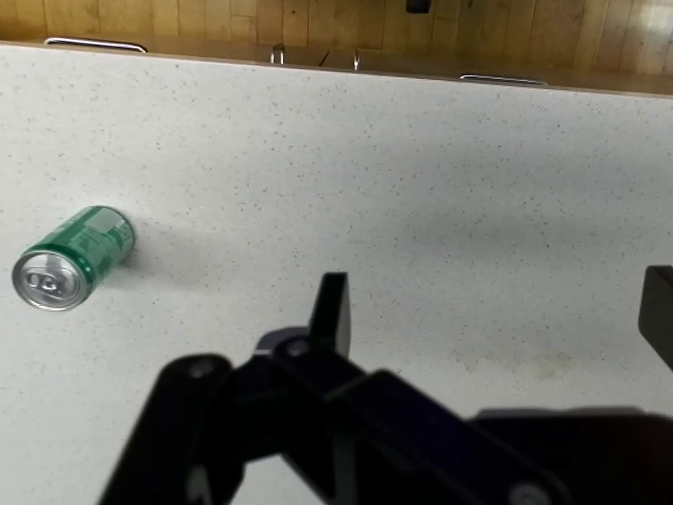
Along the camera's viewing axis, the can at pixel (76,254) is 17.3 inches out.
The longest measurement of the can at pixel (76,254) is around 4.2 inches.
